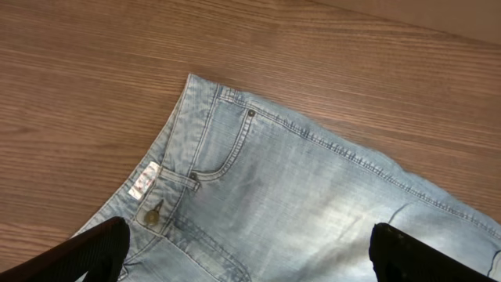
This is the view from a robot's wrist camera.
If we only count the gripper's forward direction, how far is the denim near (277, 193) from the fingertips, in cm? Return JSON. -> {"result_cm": 21.1}
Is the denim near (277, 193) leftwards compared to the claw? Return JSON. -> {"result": false}
